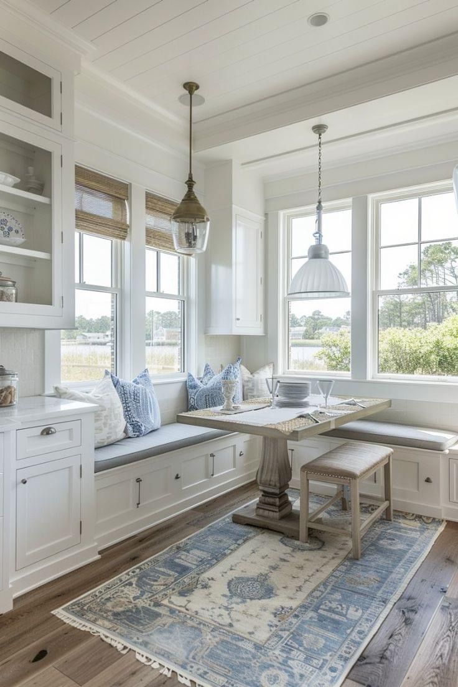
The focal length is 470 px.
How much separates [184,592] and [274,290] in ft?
10.1

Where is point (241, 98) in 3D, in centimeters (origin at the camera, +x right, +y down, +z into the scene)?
(9, -182, 348)

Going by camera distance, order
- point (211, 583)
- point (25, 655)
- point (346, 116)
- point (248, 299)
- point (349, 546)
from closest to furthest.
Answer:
1. point (25, 655)
2. point (211, 583)
3. point (349, 546)
4. point (346, 116)
5. point (248, 299)

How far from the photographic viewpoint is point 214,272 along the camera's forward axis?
4.38 meters

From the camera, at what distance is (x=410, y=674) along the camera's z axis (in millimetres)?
1764

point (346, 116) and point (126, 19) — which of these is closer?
point (126, 19)

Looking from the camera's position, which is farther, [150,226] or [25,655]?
[150,226]

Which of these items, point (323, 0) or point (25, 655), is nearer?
point (25, 655)

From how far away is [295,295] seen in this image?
3.41m

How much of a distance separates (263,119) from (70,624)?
3.47 meters

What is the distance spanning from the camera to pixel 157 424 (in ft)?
11.7

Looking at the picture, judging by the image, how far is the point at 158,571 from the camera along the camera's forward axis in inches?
98.5

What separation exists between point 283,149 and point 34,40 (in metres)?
2.11

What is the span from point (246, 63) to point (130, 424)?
8.25 ft

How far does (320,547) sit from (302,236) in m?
2.98

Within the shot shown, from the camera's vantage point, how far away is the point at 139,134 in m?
3.69

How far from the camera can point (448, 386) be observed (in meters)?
3.74

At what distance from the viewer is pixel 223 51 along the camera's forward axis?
9.41 ft

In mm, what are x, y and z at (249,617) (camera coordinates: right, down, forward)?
(93, 1229, 2102)

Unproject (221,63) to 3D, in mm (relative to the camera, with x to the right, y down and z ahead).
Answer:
(-50, -1789, 2990)

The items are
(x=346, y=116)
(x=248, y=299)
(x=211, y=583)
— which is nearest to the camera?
(x=211, y=583)

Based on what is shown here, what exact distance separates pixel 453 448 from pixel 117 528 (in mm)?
2336

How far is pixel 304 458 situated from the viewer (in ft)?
13.0
